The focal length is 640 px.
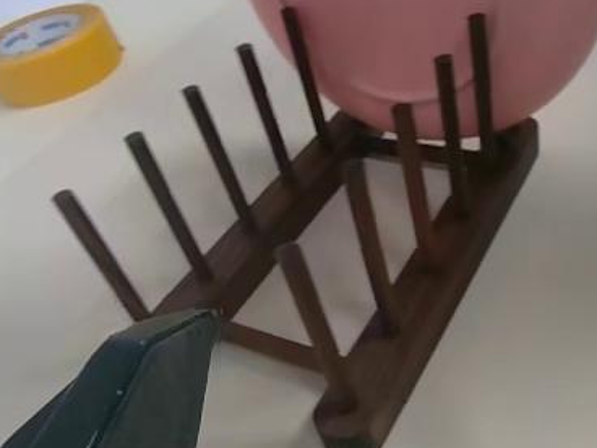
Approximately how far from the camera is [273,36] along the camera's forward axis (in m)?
0.313

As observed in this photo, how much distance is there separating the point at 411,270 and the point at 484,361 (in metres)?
0.044

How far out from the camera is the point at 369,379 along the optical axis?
210 mm

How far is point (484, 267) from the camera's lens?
0.258 metres

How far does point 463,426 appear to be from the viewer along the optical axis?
0.674 feet

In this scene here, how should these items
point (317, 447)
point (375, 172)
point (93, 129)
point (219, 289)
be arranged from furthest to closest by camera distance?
point (93, 129)
point (375, 172)
point (219, 289)
point (317, 447)

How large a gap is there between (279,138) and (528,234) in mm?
117

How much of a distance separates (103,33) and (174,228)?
0.315 meters

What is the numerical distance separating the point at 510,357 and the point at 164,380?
16.9 cm

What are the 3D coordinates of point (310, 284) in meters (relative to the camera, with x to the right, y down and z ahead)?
(0.003, 0.016, 0.171)

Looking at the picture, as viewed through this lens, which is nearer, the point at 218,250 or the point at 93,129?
the point at 218,250

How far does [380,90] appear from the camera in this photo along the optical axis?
0.293m

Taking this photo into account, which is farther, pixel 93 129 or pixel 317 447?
pixel 93 129

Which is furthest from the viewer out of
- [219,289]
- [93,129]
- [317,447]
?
[93,129]

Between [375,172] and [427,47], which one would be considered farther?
[375,172]

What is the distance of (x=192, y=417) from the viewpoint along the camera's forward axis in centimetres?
9.3

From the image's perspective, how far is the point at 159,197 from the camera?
241 mm

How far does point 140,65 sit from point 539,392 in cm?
40.2

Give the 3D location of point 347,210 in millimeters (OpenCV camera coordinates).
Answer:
(24, -6, 310)

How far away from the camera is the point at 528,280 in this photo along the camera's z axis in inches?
9.71

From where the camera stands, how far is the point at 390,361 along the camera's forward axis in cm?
21.4

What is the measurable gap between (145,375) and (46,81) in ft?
1.515

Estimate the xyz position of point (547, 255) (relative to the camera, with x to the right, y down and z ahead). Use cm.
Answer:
(10.1, 1.3, 25.4)
